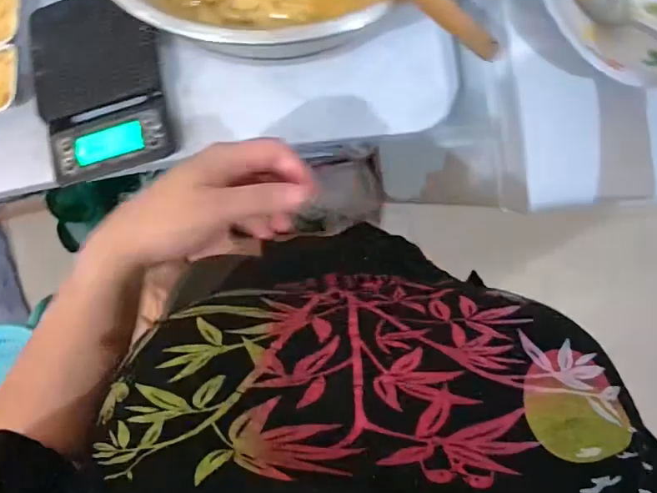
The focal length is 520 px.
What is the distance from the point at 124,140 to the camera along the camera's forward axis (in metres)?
0.452

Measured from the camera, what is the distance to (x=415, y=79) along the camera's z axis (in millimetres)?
483

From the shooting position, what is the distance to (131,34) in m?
0.449

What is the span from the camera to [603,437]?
20.0cm

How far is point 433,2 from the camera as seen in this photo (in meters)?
0.278

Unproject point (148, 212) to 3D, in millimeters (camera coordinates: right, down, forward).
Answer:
(-104, -20, 285)

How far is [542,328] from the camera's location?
249mm

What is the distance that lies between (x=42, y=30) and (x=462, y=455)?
53.3 cm

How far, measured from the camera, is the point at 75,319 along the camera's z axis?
10.87 inches

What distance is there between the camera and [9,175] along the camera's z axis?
46.4 cm

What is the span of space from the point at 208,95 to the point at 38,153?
0.598 ft

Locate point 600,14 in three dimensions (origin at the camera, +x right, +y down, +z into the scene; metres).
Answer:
(0.245, -0.210, 0.380)

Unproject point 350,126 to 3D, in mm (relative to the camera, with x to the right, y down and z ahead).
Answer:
(22, -119, 498)

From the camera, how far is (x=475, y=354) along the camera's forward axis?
231 mm
